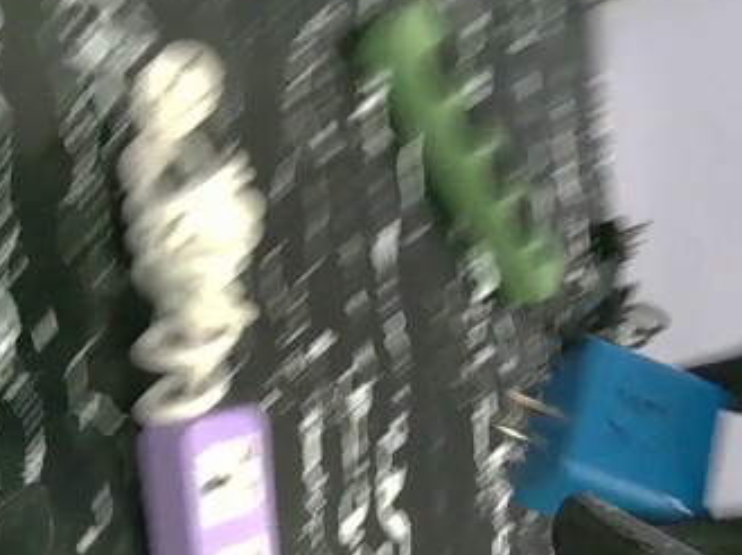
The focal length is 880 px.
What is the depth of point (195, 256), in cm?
40.5
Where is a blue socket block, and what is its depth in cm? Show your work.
Location: (630, 438)
Endpoints: (531, 418), (711, 451)
Span in the image = sqrt((711 - 531)**2 + (451 - 418)**2) = 183 px
Actual span ~ 6.8 cm
Distance from the camera = focal length * actual span / span in the image = 880 * 6.8 / 183 = 32.7 cm
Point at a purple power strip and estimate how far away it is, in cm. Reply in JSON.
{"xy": [208, 492], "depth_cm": 40.6}
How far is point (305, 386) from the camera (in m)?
0.519
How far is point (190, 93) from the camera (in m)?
0.406
